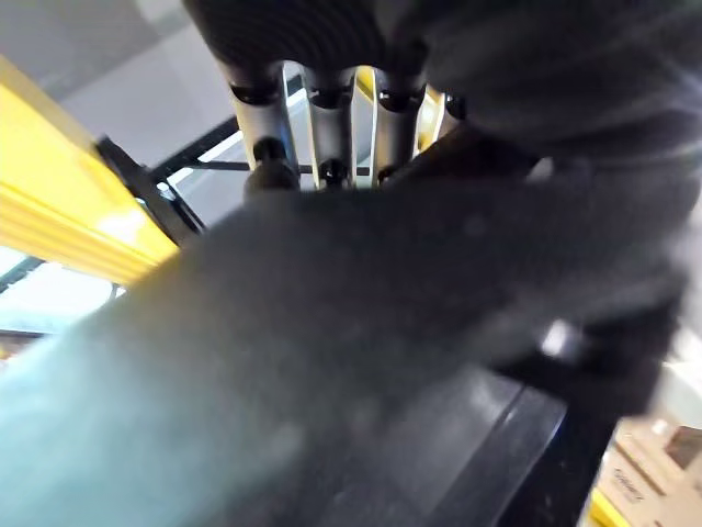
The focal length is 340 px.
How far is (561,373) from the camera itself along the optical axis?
0.323ft

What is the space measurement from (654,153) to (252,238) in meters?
0.110

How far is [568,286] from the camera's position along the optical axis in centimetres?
10.9

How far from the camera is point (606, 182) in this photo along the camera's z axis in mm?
103

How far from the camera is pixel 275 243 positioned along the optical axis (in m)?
0.101

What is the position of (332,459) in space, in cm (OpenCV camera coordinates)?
(-0.6, 4.1, 8.0)

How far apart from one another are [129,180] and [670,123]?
83.0 centimetres

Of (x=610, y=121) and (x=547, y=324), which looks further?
(x=547, y=324)

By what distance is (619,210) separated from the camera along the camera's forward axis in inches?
4.15

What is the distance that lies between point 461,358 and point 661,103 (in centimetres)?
7.4

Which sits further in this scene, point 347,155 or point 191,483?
point 347,155

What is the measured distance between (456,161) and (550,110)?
3.5 cm

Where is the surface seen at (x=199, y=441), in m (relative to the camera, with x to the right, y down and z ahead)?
(-0.046, 0.046, 0.100)

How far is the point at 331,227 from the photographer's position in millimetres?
98

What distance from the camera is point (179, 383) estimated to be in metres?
0.106

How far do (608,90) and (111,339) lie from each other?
0.140 m

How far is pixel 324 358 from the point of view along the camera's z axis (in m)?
0.106

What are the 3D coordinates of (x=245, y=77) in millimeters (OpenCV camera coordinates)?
(-30, -55, 91)

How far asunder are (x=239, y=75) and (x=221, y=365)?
0.084m

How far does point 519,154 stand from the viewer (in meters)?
0.085
